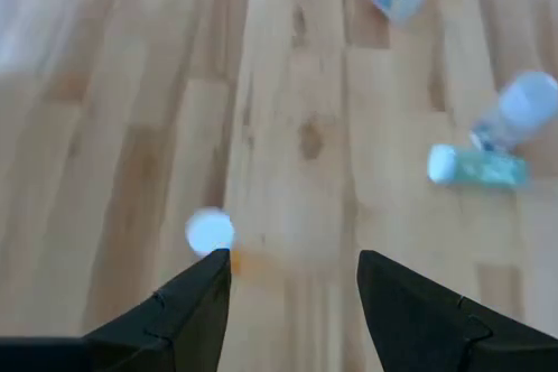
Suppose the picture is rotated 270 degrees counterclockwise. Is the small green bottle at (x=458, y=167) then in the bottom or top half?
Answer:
Bottom
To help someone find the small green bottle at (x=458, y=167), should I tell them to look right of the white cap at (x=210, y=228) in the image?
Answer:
Yes
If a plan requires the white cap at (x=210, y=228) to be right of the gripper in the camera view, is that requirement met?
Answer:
No
